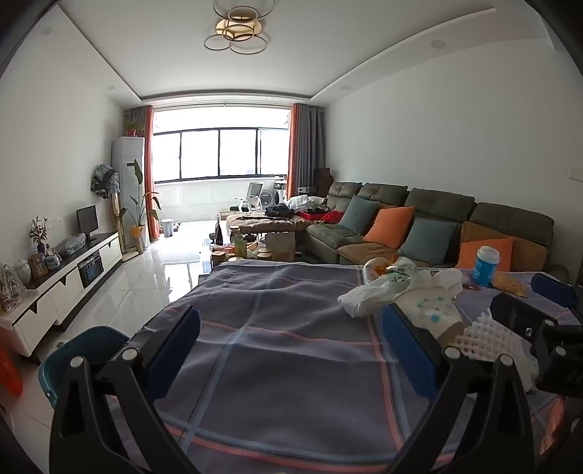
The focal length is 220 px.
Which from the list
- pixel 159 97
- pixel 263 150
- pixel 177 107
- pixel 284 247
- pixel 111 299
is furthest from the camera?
pixel 263 150

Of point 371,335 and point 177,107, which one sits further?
point 177,107

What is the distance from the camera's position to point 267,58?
1.962 metres

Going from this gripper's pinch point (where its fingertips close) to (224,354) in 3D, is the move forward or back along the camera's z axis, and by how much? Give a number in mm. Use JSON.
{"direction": "forward", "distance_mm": 68}

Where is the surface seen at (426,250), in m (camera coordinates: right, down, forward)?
(0.951, 0.056, 1.396)

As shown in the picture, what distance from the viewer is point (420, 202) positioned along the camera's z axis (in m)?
1.732

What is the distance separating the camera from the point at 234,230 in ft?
6.356

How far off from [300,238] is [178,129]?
143.16 inches

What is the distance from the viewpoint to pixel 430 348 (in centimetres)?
6.4

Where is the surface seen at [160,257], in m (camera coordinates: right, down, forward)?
(-1.706, 0.197, 2.543)

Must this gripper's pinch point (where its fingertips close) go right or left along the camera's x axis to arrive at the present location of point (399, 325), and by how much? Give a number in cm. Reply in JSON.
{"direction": "right", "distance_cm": 4.7}

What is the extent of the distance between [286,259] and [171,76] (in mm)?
2873

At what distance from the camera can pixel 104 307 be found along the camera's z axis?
1.317 meters

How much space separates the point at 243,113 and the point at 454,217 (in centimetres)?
395.5

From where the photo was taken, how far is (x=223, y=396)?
15.7 centimetres

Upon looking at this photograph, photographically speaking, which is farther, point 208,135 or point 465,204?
point 208,135

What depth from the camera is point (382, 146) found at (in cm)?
239.9

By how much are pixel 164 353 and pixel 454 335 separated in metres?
0.252

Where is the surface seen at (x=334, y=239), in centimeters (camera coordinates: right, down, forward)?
(36.4, -2.3, 195.0)

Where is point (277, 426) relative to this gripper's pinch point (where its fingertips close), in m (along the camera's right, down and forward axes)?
(-0.012, 0.111, 0.002)

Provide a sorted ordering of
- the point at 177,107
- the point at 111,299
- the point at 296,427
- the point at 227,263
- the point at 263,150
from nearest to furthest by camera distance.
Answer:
the point at 296,427
the point at 227,263
the point at 111,299
the point at 177,107
the point at 263,150

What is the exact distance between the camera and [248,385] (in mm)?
172

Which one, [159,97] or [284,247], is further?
[159,97]

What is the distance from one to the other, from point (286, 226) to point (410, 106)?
1944 millimetres

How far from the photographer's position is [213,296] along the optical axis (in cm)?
31.2

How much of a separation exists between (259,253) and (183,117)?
3859 millimetres

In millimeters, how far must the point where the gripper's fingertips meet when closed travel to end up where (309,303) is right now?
192
